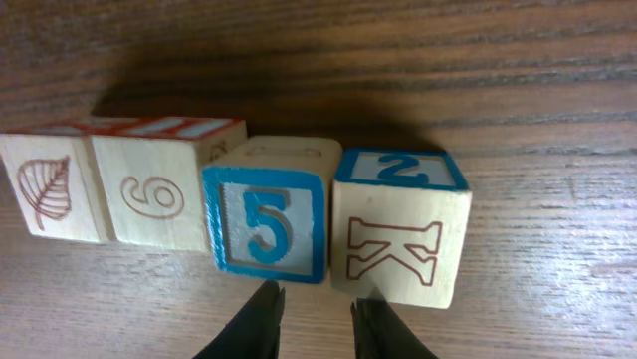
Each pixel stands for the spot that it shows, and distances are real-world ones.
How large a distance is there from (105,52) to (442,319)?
144mm

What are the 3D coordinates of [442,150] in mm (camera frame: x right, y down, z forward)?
(36, -8, 92)

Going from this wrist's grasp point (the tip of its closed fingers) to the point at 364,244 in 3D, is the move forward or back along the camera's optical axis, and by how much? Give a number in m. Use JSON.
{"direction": "back", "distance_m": 0.022}

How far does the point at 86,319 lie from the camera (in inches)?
6.00

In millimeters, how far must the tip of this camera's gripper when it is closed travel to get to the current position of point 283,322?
41

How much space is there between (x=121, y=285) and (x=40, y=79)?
0.087 meters

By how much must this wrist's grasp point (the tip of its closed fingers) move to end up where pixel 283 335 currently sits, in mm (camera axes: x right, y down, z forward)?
(-13, 28, 35)

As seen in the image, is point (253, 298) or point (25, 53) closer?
point (253, 298)

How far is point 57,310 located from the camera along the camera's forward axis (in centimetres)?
15.4

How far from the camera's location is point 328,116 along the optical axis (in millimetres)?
96

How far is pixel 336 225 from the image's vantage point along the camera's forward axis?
0.073 metres

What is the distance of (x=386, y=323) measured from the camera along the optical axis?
67 mm

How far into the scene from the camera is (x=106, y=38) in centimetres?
10.2

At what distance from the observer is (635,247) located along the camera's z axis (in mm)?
91

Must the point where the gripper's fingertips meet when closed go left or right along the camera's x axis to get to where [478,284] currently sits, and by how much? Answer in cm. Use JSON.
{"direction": "right", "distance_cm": 5.3}

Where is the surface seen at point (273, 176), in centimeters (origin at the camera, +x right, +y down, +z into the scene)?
(-0.9, -0.1, 7.0)

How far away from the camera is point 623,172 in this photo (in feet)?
0.278

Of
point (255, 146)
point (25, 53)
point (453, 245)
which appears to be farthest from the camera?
point (25, 53)

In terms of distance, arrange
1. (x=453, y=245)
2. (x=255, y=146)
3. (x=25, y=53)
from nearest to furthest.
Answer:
(x=453, y=245)
(x=255, y=146)
(x=25, y=53)

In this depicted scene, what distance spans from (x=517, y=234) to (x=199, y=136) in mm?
95

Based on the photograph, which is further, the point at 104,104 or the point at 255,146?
the point at 104,104

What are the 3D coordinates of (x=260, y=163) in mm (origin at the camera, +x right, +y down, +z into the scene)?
(-13, -4, 74)

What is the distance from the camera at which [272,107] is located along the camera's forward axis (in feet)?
0.322

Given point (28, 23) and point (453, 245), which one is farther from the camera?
point (28, 23)

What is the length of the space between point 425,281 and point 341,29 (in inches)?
2.65

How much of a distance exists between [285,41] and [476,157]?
0.063 metres
